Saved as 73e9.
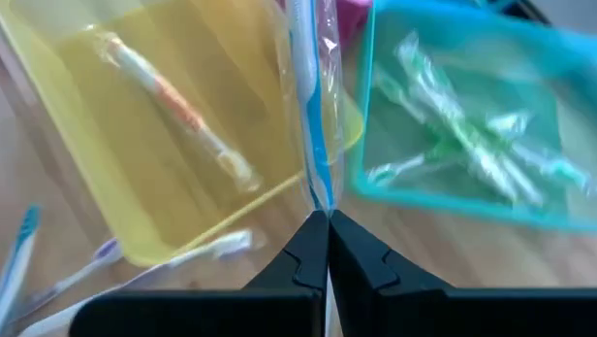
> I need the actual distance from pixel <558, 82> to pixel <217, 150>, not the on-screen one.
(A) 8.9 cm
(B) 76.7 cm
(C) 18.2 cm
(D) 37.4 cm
D
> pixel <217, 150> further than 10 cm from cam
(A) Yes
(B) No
A
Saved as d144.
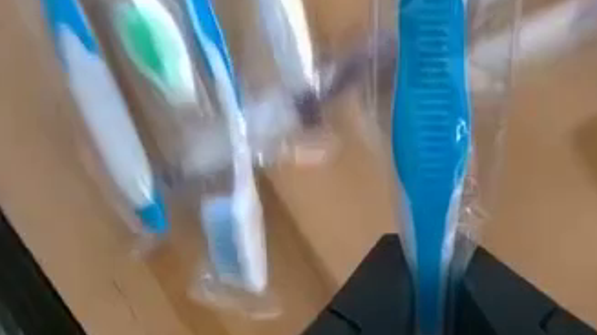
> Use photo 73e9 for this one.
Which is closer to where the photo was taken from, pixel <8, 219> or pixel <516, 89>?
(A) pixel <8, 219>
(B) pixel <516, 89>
A
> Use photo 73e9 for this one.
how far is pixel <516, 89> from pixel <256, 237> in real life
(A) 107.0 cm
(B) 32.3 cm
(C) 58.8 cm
B
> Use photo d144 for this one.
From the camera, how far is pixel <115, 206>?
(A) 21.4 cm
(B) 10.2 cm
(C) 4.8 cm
A
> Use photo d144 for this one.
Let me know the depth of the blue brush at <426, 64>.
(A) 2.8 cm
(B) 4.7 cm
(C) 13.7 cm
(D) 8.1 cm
D
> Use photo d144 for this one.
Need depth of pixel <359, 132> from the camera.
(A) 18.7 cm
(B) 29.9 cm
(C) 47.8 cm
A
